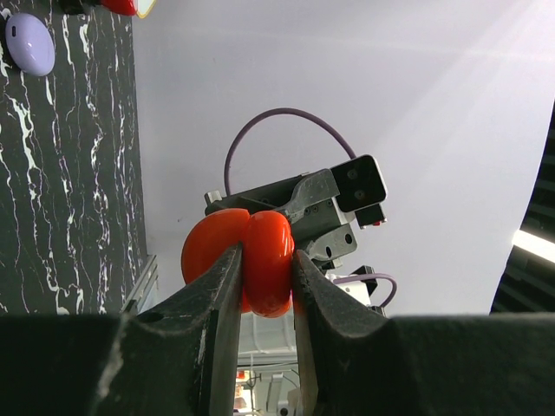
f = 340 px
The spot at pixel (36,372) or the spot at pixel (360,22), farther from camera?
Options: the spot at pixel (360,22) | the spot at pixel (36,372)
the spot at pixel (360,22)
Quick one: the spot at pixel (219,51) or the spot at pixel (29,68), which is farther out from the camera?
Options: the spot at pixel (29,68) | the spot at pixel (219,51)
the spot at pixel (219,51)
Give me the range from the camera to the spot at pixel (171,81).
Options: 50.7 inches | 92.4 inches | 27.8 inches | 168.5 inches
27.8 inches
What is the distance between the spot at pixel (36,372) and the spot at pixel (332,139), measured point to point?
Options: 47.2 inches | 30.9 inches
30.9 inches
